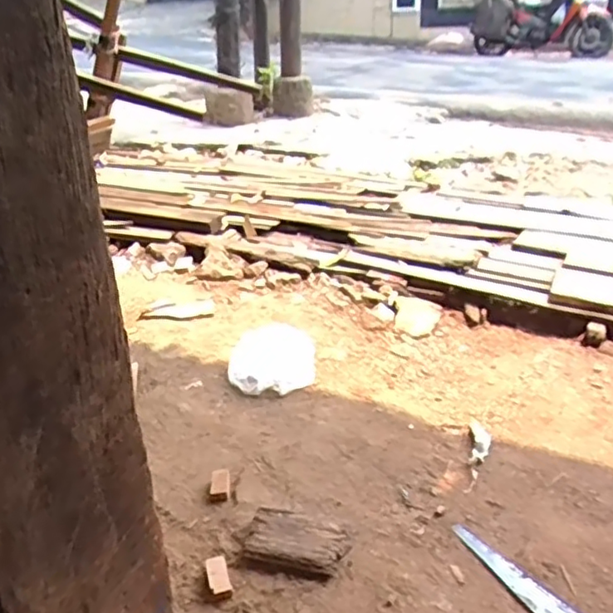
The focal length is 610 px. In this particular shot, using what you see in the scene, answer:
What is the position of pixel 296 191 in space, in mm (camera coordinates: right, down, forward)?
(-39, -473, 2505)

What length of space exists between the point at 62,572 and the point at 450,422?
3.411 ft

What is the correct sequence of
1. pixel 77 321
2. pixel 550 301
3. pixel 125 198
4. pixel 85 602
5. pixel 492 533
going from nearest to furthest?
1. pixel 77 321
2. pixel 85 602
3. pixel 492 533
4. pixel 550 301
5. pixel 125 198

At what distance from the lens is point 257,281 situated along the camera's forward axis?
5.992 ft

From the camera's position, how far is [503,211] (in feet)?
7.496

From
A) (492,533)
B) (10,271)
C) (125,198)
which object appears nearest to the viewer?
(10,271)

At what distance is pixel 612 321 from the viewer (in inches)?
60.40

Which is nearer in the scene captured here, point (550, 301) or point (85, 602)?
point (85, 602)

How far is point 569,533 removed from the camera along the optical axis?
0.985 meters

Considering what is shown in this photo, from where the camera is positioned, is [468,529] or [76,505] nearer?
[76,505]

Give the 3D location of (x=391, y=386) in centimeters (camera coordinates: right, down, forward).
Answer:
(19.6, 18.5, 140.3)

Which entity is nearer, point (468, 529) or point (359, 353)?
point (468, 529)

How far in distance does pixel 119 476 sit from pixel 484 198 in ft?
7.676

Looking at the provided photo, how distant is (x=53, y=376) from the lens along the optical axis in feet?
0.987

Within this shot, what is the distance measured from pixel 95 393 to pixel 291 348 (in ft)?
3.737

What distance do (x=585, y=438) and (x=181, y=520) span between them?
2.581ft

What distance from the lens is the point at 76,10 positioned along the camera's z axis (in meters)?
2.480

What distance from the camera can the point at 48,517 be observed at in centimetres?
31.5

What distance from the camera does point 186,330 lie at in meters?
1.612

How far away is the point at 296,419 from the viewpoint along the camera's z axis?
127.0cm

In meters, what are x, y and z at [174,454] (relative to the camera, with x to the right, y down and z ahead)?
(-0.253, 0.285, 1.173)

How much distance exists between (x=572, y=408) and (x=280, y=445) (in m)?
0.626

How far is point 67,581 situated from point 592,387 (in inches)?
51.12
